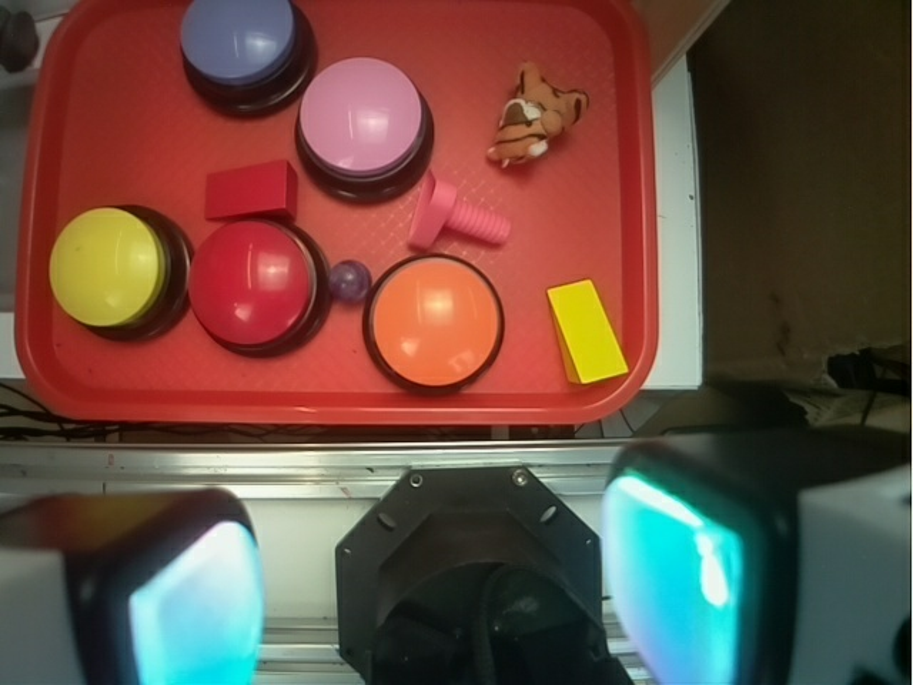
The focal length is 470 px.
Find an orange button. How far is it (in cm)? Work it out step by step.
Pixel: (432, 321)
Opposite edges: (384, 373), (483, 274)
Span in pixels = √((483 - 384)² + (373 - 274)²) = 140 px
Real span ≈ 8.5 cm
Depth = focal length × real span / span in pixels = 470 × 8.5 / 140 = 28.5 cm
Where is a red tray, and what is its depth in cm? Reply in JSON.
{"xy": [127, 159], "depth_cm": 31.1}
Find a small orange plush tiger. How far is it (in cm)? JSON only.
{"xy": [532, 117], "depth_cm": 27.6}
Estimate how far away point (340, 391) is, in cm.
30.8
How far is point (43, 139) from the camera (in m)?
0.30
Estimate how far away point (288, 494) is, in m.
0.29
